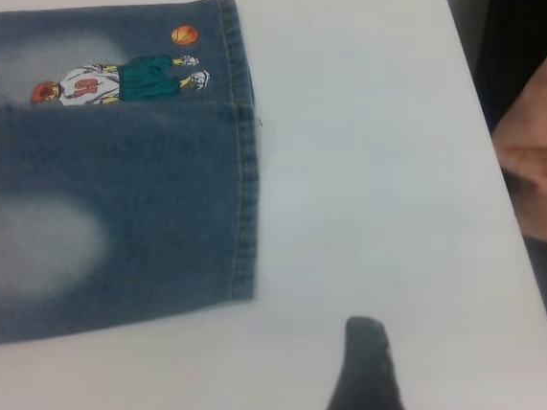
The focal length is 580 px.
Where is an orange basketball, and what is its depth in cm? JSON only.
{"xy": [183, 35], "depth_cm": 60.4}
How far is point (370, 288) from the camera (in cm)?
44.2
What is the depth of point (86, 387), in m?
0.41
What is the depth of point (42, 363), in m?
0.42
